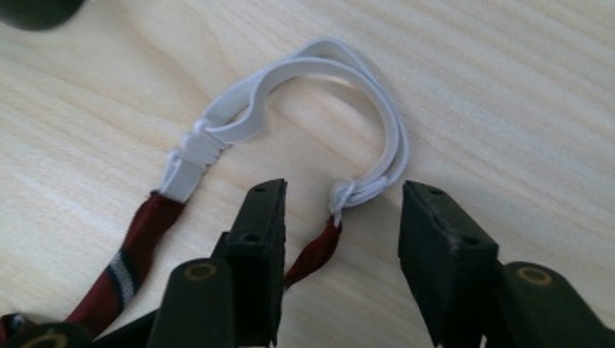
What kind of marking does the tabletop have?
The tabletop has a light wood grain pattern.
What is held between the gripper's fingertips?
Nothing, the fingertips are apart
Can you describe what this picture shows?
A looped white elastic band joined to dark red fabric lies on a pale wooden surface, with the dark fingers of an open gripper in front.
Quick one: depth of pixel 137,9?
5.1 inches
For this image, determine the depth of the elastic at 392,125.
4.7 inches
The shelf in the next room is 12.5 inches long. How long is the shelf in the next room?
The shelf in the next room is 12.5 inches long.
